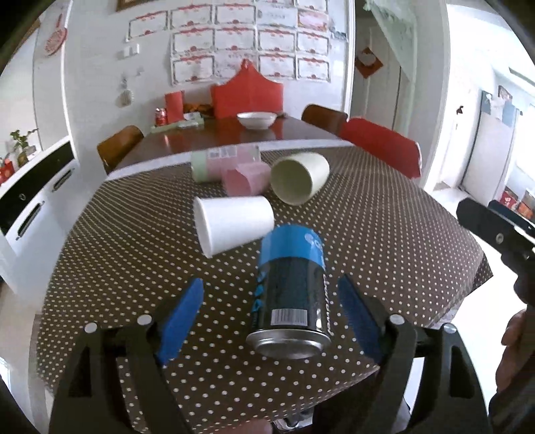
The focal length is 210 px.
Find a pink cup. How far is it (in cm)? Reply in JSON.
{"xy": [249, 178], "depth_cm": 31.1}
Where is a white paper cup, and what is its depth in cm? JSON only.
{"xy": [227, 223], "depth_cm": 22.2}
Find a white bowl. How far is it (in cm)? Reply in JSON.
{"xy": [253, 119], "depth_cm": 75.1}
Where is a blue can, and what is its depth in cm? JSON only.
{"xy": [290, 326], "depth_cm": 10.9}
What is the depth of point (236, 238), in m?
0.236
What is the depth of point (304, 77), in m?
1.174
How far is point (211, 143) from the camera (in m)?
0.638
